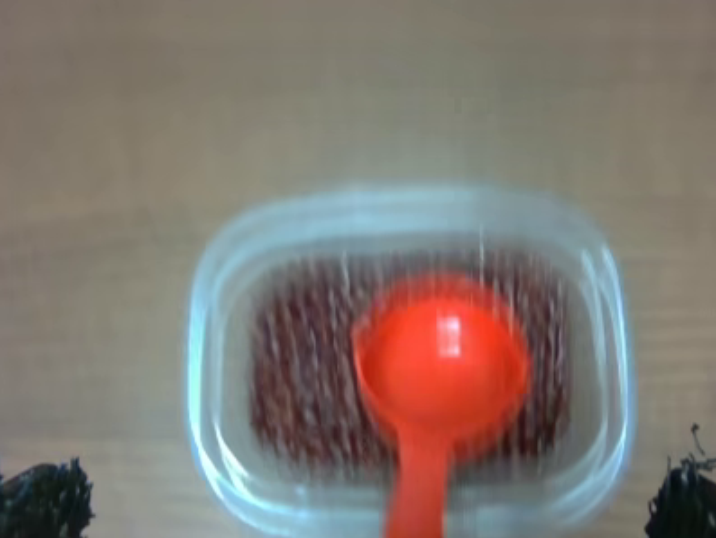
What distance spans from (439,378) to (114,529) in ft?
0.573

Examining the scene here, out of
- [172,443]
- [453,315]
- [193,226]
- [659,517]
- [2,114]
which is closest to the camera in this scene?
[659,517]

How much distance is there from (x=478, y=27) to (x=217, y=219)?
168 mm

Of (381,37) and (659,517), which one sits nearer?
(659,517)

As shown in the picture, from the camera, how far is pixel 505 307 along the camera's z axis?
23.5cm

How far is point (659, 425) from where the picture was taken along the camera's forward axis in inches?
10.15

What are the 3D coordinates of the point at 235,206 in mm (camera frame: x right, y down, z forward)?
(-62, -32, 301)

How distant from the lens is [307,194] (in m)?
0.298

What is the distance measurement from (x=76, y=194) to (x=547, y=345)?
0.247 metres

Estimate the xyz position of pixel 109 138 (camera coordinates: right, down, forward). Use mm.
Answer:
(-132, -70, 316)

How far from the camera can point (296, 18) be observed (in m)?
0.319

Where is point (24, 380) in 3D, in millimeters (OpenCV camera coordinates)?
(-166, 55, 294)

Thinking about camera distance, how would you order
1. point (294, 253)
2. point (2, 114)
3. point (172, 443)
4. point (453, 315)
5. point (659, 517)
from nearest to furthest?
point (659, 517) < point (453, 315) < point (294, 253) < point (172, 443) < point (2, 114)

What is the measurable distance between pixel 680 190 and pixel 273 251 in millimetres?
197

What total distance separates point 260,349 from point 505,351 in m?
0.101

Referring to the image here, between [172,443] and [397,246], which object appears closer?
[397,246]

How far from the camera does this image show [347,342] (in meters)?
0.251

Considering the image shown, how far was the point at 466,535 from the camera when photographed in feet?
0.846

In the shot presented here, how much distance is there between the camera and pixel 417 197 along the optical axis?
28.7 centimetres

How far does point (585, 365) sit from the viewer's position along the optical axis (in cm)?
23.0

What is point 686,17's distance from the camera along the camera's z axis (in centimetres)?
29.6

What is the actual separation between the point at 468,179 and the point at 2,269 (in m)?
0.244

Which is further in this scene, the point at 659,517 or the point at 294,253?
the point at 294,253
